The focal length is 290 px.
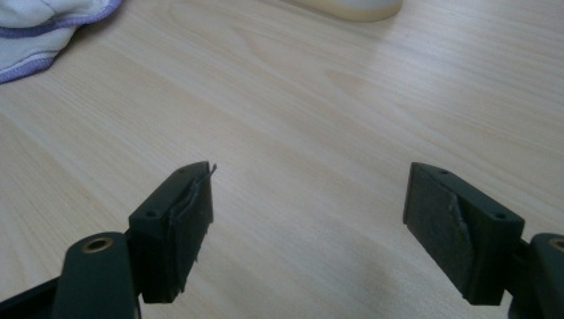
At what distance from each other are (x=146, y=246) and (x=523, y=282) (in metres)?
0.08

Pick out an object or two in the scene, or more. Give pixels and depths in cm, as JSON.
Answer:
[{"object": "cloth", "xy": [40, 25], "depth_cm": 21.1}]

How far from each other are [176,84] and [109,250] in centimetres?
15.4

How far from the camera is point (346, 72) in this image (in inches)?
7.54

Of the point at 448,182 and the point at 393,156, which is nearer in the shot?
the point at 448,182

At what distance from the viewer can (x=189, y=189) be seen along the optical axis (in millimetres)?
81

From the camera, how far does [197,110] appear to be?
0.587 ft

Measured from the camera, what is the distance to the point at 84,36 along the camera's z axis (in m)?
0.23

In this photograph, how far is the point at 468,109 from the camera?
0.17 metres

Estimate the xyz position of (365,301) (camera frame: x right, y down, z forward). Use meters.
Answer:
(0.034, 0.058, 0.118)

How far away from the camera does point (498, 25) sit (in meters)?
0.21

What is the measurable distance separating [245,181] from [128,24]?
18.2 cm

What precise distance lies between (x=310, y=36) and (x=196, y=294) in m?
0.18

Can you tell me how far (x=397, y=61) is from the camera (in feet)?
0.64

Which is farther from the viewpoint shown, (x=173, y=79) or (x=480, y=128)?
(x=173, y=79)

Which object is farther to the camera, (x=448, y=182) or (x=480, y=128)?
(x=480, y=128)

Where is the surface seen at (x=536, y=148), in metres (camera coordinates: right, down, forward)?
(0.136, -0.006, 0.153)

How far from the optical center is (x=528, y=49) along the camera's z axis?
0.20 meters
